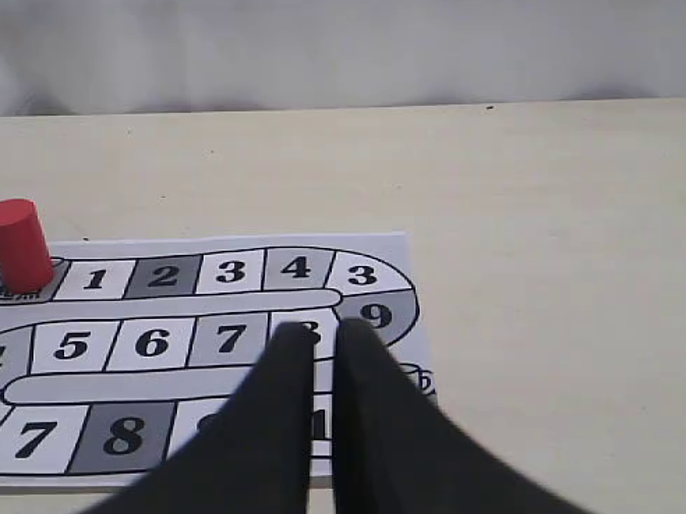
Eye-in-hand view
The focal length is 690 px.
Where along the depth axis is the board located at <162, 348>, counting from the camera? 41.0 centimeters.
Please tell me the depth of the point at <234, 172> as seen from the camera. 58.9 centimeters.
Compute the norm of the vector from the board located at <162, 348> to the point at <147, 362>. 1.3 centimeters.
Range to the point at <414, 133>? 64.8 centimeters.
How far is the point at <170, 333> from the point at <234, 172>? 20.8 centimeters.
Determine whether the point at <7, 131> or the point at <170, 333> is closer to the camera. The point at <170, 333>.
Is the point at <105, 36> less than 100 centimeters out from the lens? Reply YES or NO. YES.
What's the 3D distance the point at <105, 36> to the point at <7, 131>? 13.7 centimeters.
